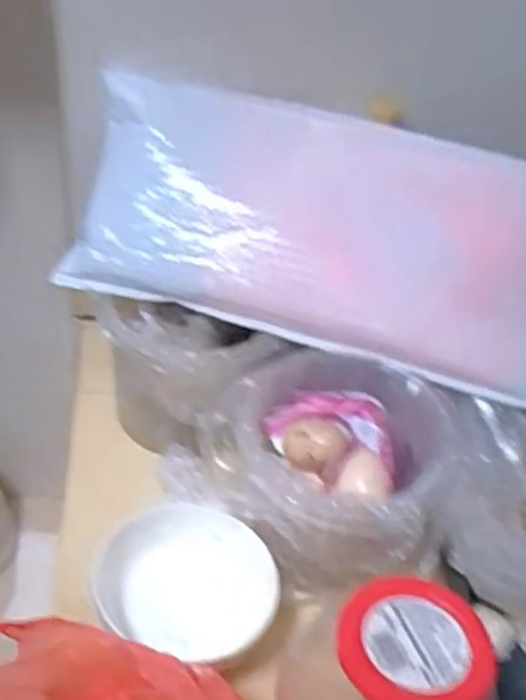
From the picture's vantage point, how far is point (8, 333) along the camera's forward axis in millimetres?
1330

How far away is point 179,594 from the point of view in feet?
2.14

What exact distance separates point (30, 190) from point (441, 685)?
3.026ft

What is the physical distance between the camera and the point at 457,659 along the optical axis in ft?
1.65

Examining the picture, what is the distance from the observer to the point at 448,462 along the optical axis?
0.63 metres

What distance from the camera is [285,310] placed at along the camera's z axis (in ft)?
2.33

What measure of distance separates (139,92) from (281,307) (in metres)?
0.22

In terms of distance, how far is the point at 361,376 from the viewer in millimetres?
713

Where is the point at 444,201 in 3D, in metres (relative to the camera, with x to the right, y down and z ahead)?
(0.144, -0.112, 0.730)

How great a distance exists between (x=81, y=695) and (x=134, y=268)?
369 millimetres

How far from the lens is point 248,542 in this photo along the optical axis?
2.151ft

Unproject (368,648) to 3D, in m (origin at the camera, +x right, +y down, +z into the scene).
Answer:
(0.069, 0.194, 0.488)

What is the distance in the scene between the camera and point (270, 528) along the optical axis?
61.8 centimetres

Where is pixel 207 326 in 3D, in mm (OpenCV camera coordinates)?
(-54, -15, 727)

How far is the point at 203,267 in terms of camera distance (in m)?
0.70
